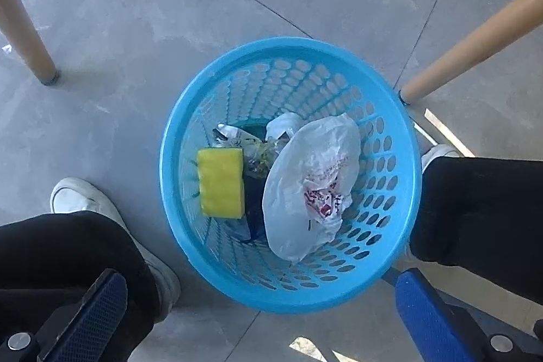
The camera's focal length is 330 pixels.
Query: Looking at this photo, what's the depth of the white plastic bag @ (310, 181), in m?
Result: Looks like 0.374 meters.
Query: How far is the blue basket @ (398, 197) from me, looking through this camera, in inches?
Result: The camera is 13.6 inches from the blue basket @ (398, 197).
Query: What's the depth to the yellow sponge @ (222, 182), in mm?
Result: It's roughly 411 millimeters from the lens.
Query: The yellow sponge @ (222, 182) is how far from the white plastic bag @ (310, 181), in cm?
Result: Just about 11.0 centimeters.
